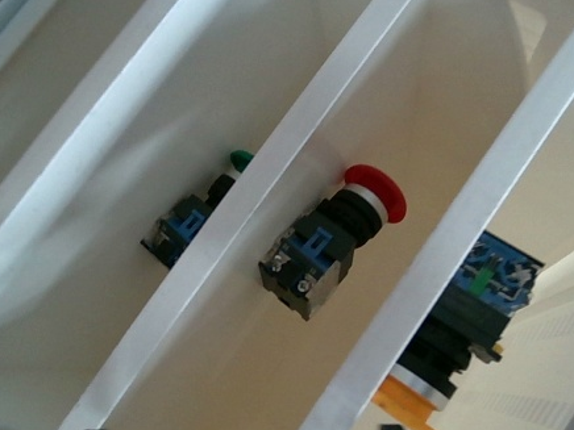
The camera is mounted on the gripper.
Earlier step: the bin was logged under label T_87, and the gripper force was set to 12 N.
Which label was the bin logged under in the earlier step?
The bin was logged under label T_87.
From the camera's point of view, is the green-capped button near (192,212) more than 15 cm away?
Yes.
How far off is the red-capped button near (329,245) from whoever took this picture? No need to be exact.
24 cm.
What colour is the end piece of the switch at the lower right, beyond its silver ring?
The end piece is orange.
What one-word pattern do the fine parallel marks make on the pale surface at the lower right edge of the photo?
Stripes
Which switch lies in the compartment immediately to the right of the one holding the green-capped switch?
The red-capped switch
